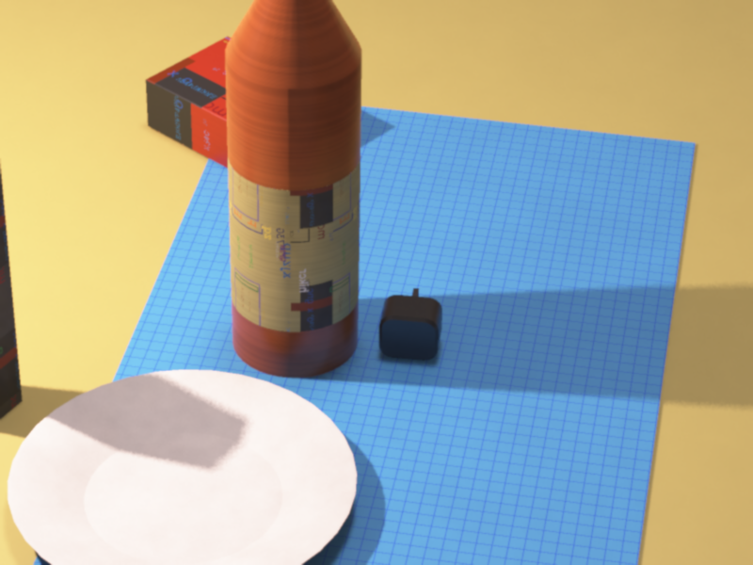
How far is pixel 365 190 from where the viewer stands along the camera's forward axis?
1844 mm

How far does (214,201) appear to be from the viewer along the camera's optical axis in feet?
5.998

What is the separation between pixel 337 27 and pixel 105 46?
52.4 centimetres

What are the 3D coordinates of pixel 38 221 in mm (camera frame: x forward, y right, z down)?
(1807, -253, -45)

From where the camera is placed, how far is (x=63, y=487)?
154.9 cm

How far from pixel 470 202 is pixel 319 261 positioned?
0.257 m

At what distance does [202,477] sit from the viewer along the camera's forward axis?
156.6 cm

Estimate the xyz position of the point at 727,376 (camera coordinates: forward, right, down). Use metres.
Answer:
(1.670, 0.242, 0.065)

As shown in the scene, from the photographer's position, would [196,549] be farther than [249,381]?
No

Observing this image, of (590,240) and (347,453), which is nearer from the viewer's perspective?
(347,453)

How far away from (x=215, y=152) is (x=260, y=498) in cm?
39.9

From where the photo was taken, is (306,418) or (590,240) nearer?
(306,418)

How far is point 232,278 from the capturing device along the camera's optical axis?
5.407ft

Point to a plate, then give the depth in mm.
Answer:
(183,475), 1568 mm

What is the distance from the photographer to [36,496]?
153.3cm

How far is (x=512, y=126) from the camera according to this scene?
6.299 ft

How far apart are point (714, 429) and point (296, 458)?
0.929 feet

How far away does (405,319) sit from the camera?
1.655 m
